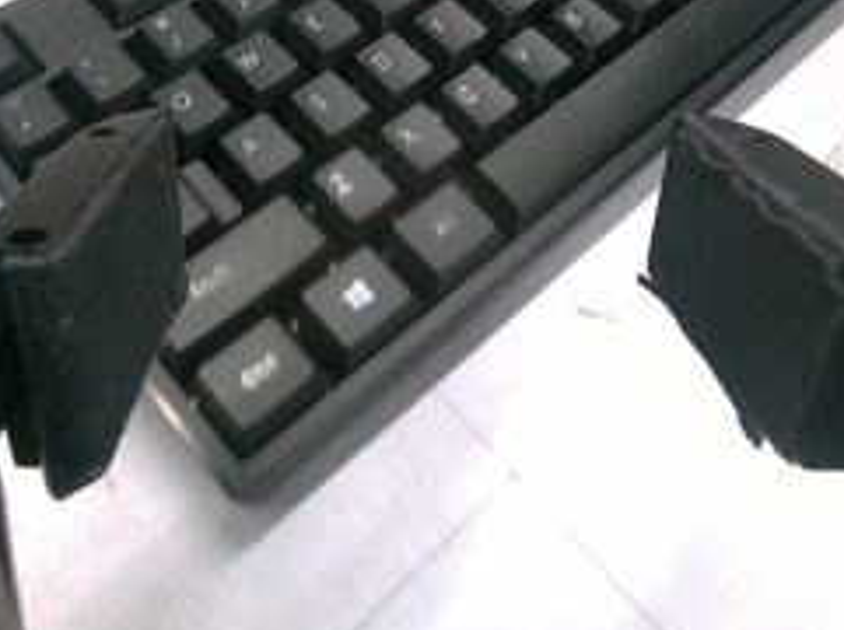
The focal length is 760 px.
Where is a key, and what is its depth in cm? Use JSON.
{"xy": [260, 383], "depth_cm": 13.7}
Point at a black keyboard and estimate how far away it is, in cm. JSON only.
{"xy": [425, 29], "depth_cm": 17.9}
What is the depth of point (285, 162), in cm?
15.9
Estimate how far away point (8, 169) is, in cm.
15.7
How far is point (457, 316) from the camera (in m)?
0.151
